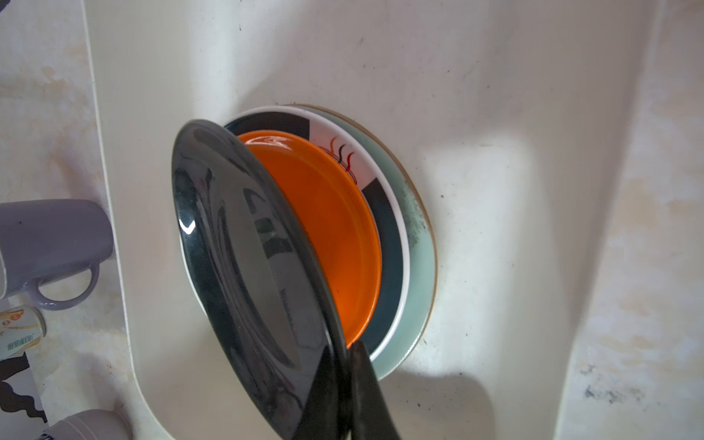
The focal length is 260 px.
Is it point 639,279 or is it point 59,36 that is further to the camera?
point 59,36

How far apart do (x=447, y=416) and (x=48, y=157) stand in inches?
21.00

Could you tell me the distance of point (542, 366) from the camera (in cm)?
16.6

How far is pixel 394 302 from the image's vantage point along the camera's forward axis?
0.154 metres

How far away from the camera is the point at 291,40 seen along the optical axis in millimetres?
179

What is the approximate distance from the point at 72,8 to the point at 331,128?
1.121ft

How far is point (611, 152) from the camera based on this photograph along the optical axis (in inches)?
5.26

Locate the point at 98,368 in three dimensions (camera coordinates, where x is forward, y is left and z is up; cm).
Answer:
(38.3, 38.2, -20.9)

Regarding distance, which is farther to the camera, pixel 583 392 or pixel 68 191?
pixel 68 191

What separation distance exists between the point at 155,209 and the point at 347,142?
0.511ft

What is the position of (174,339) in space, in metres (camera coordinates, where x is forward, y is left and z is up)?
(0.215, 0.149, -0.093)

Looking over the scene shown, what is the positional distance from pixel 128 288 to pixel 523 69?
28.3 cm

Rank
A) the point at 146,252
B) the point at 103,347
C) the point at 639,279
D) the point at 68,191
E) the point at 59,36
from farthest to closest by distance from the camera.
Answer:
1. the point at 103,347
2. the point at 68,191
3. the point at 59,36
4. the point at 146,252
5. the point at 639,279

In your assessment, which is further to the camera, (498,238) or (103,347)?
(103,347)

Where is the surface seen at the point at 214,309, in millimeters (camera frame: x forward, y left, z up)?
(170, 91, -56)

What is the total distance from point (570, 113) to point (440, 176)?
7.0 centimetres

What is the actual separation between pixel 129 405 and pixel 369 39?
1.743 feet

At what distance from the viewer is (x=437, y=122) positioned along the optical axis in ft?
0.517

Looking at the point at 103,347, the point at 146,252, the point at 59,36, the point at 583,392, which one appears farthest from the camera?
the point at 103,347

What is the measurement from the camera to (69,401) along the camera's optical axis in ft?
1.454

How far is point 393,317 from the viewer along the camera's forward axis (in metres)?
0.156

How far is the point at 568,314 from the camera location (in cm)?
15.5

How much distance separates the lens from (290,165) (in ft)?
0.522
